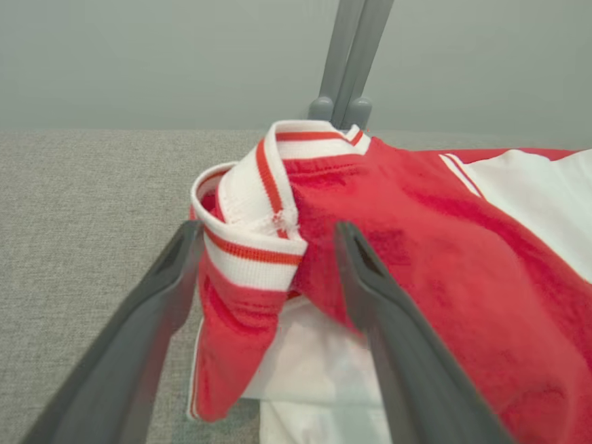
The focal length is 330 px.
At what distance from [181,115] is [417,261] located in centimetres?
49.2

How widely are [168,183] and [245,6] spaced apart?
332 mm

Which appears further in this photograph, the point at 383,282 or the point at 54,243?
the point at 54,243

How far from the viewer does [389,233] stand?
13.8cm

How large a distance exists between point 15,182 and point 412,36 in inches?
20.24

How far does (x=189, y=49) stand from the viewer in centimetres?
45.1

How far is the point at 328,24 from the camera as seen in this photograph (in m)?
0.454

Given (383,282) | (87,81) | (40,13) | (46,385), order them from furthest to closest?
(87,81)
(40,13)
(46,385)
(383,282)

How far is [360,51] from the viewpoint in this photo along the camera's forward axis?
0.489 metres

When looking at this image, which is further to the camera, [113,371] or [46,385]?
[46,385]

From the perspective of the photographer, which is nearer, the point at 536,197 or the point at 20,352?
the point at 20,352

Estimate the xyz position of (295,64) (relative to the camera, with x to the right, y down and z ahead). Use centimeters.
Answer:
(-0.1, -23.5, 49.1)

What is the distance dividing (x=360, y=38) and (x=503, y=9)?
0.646 ft

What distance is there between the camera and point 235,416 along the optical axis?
13.2 cm

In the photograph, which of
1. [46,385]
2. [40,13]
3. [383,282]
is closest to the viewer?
[383,282]

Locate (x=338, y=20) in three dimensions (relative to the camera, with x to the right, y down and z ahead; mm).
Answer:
(57, -275, 449)

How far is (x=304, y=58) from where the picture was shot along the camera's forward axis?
0.485m

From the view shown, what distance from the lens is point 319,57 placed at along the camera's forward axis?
486mm

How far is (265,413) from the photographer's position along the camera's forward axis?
0.135 m

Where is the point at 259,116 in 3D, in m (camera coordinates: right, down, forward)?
(-0.062, -0.178, 0.549)

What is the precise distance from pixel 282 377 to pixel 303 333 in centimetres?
2.2

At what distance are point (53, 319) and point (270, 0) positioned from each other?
1.453 ft

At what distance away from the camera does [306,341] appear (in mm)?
152
